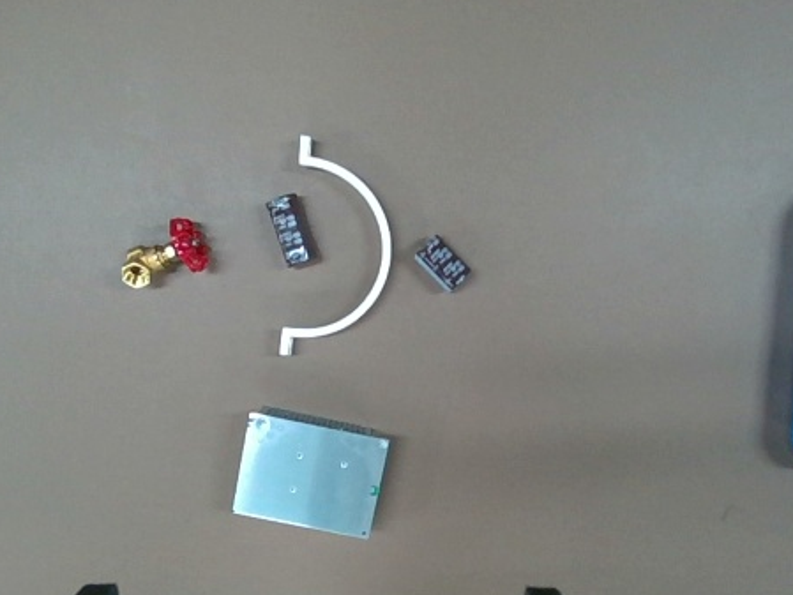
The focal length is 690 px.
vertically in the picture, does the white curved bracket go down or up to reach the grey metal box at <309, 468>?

Down

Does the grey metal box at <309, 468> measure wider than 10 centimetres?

Yes

